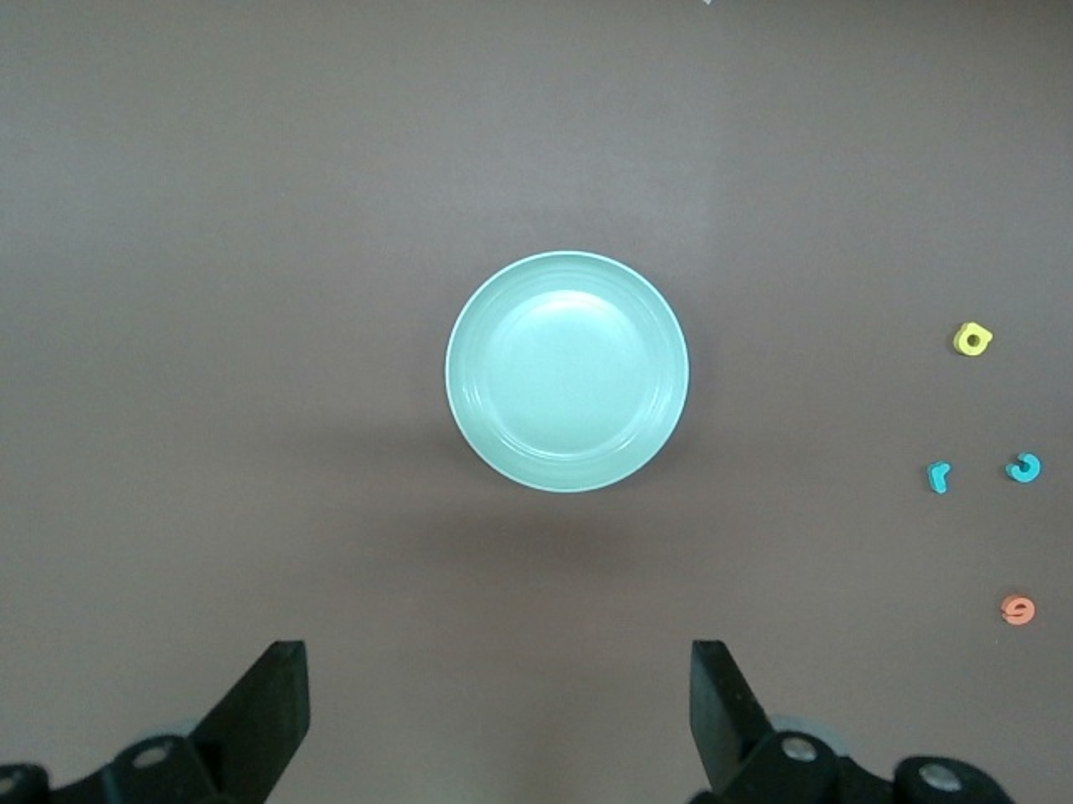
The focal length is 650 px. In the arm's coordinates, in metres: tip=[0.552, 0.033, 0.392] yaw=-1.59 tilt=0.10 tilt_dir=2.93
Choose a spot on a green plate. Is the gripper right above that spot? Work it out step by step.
Green plate: at (567, 360)
Where the gripper would land: (538, 395)
Gap right in the picture ~ 0.024 m
Gap up in the picture ~ 0.028 m
Picture right, in the arm's axes = (cos(yaw), sin(yaw)) = (cos(-1.59), sin(-1.59)) = (-0.019, -1.000)
Picture up, in the arm's axes = (-sin(yaw), cos(yaw)) = (1.000, -0.019)
Move = gap right * picture right + gap up * picture up = 0.024 * (-0.019, -1.000) + 0.028 * (1.000, -0.019) = (0.028, -0.025) m
New position = tip + move = (0.552, 0.033) + (0.028, -0.025) = (0.580, 0.008) m
Length of the move = sqrt(0.028**2 + (-0.025)**2) = 0.038 m
Lined up (within 0.02 m)? 0.038 >= 0.02, so no
